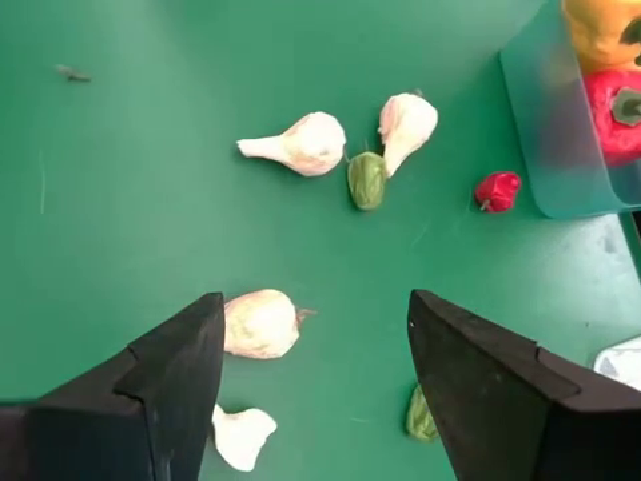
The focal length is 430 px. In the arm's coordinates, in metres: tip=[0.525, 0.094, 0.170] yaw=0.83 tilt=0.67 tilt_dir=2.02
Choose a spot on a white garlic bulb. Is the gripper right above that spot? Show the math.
White garlic bulb: at (261, 322)
Spot straight below the gripper: (211, 336)
Error right in the image ≈ 0.022 m
Error up in the image ≈ 0.007 m
Image right, in the arm's axes = (cos(yaw), sin(yaw)) = (cos(0.83), sin(0.83)) = (0.675, 0.738)
Image up, in the arm's axes = (-sin(yaw), cos(yaw)) = (-0.738, 0.675)
Move = error right * image right + error up * image up = 0.022 * (0.675, 0.738) + 0.007 * (-0.738, 0.675) = (0.010, 0.021) m
New position = tip + move = (0.525, 0.094) + (0.010, 0.021) = (0.535, 0.115) m
Length of the move = sqrt(0.010^2 + 0.021^2) = 0.023 m
Lined up (within 0.02 m)? 0.023 >= 0.02, so no
